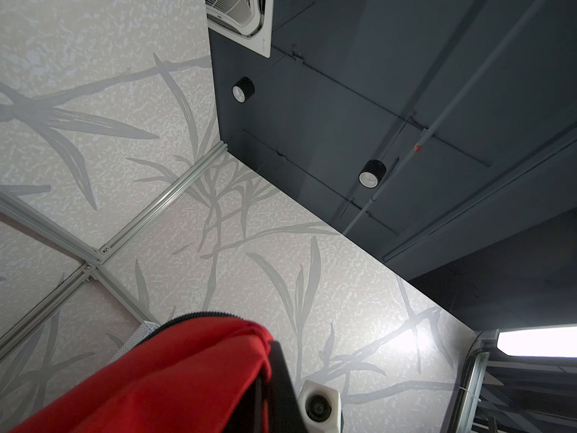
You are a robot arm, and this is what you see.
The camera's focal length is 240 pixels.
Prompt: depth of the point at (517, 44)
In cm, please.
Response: 181.4cm

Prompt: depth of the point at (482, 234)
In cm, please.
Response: 234.6cm

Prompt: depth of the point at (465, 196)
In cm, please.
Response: 250.3cm

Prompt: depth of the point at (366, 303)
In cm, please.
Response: 78.5cm

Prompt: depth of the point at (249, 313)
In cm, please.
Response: 71.2cm

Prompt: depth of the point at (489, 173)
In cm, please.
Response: 233.5cm

